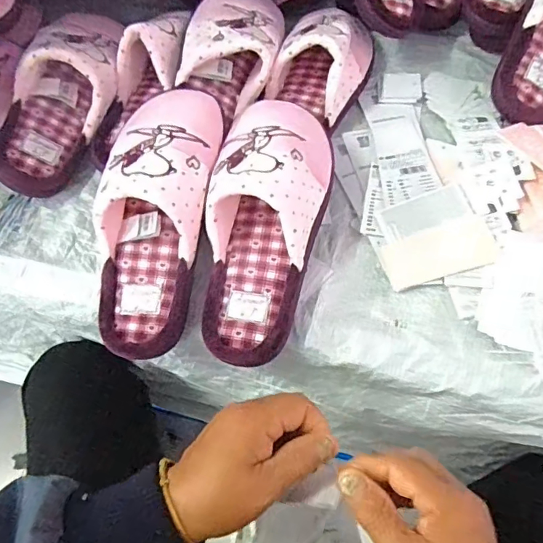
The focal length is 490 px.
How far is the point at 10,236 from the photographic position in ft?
1.58

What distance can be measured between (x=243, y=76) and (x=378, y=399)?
365 millimetres

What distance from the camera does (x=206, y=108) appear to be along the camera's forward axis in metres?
0.45

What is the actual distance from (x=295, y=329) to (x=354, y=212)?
0.434 feet

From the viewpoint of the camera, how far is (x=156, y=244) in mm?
427

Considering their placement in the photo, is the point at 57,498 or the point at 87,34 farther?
the point at 87,34

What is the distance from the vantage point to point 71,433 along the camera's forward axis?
566 mm

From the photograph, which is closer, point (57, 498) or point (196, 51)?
point (57, 498)

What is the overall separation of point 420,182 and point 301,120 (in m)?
0.13

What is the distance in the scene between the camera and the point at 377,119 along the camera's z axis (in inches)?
20.47

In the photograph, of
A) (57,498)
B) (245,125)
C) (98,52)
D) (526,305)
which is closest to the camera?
(57,498)

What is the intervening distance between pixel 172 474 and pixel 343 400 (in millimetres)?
184

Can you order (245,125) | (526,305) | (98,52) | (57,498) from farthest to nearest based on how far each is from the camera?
1. (98,52)
2. (245,125)
3. (526,305)
4. (57,498)

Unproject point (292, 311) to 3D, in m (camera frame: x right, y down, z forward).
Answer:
(0.018, 0.033, 0.403)

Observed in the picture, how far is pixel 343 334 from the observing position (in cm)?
40.8

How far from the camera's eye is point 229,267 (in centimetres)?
41.5

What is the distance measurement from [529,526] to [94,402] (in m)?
0.48

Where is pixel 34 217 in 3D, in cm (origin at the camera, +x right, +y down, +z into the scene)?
(-24.0, -5.5, 49.4)

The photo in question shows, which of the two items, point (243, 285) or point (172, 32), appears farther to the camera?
point (172, 32)

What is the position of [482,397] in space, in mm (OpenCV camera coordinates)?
(166, 99, 384)

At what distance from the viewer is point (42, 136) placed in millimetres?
494

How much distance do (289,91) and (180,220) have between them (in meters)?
0.22

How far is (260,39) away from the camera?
0.49 metres
